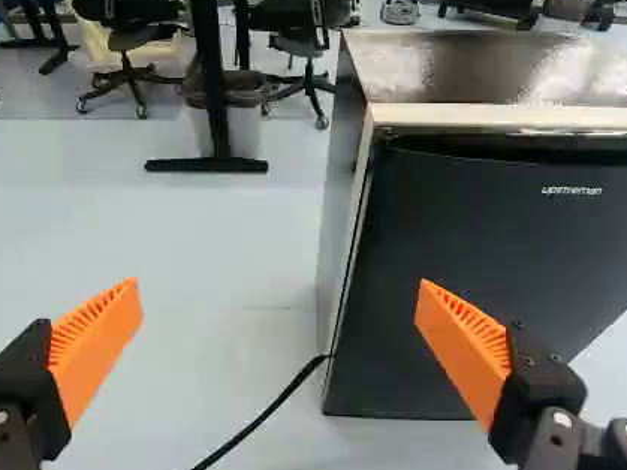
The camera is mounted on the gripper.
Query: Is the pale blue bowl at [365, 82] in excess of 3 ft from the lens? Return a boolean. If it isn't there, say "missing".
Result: missing
